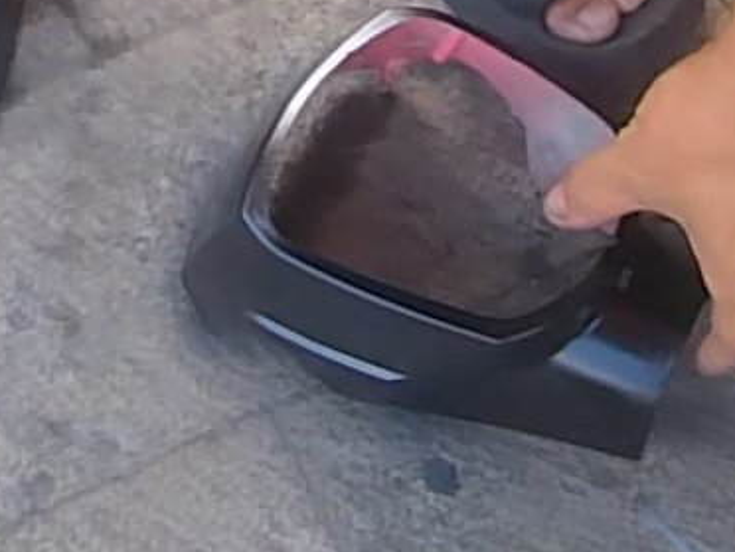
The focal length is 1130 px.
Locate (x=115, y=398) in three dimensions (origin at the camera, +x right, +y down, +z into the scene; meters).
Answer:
(-0.108, 0.052, 0.484)

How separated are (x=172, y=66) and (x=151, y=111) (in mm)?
27

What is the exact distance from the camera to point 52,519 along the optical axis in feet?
1.514

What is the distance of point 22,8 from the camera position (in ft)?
1.864

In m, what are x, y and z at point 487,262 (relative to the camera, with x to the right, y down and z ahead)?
(0.055, -0.006, 0.520)

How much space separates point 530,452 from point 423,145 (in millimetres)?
158

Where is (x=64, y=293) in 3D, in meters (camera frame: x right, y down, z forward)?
(-0.135, 0.008, 0.505)

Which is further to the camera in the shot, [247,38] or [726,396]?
[247,38]

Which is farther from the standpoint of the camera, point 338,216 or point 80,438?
point 338,216

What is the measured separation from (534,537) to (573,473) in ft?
0.105

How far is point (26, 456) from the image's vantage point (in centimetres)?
47.3

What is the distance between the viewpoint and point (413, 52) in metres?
0.517

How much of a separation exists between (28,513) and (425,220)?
0.217 m

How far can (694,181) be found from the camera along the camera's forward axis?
0.370 metres

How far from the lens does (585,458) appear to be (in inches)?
18.68

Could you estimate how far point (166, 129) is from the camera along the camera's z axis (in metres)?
0.544

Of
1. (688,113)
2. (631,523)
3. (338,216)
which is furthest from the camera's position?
(338,216)

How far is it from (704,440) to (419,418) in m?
0.123

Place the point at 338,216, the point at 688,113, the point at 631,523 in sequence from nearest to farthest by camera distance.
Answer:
the point at 688,113 → the point at 631,523 → the point at 338,216

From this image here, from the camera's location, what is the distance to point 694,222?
14.83 inches

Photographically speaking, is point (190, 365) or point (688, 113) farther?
point (190, 365)

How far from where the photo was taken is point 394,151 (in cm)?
54.1

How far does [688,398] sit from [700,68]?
0.600 ft
